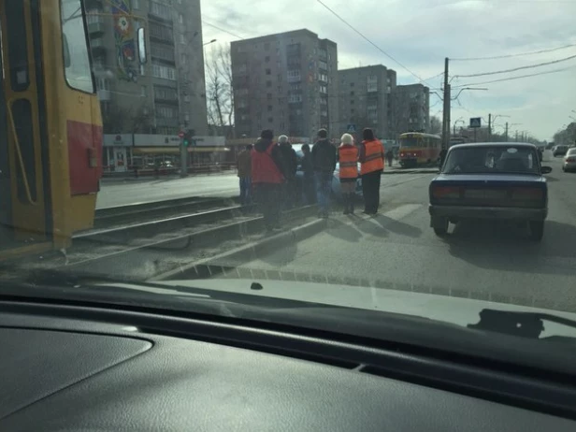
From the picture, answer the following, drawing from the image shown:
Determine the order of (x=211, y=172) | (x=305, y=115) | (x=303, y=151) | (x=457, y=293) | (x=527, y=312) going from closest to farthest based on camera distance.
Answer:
(x=527, y=312) → (x=457, y=293) → (x=303, y=151) → (x=211, y=172) → (x=305, y=115)

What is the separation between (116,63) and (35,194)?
8.79 ft

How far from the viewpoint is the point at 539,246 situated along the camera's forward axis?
7.39m

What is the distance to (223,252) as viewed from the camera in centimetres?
715

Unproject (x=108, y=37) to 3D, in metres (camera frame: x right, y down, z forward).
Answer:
(-2.90, -2.89, 8.45)

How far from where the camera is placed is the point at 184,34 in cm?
3541

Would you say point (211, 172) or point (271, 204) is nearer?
point (271, 204)

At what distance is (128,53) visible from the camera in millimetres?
6766

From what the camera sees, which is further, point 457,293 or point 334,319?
point 457,293

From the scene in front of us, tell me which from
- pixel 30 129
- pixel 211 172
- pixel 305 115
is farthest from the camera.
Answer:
pixel 305 115

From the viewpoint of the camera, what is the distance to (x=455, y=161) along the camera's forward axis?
8742mm

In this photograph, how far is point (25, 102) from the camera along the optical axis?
565 cm

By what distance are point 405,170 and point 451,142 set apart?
16.4 metres

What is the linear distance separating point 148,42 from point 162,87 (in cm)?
4576

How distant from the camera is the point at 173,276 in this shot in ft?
18.5

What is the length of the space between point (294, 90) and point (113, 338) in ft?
201

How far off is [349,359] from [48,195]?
476 centimetres

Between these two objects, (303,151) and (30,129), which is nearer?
(30,129)

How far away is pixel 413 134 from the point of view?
133ft

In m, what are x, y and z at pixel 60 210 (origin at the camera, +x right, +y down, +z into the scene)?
(-2.54, -0.06, 5.82)

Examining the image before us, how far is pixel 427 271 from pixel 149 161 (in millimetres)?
50459

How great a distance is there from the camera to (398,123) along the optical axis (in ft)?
253

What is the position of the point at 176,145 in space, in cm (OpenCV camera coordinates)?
(-1201, -759, 5606)
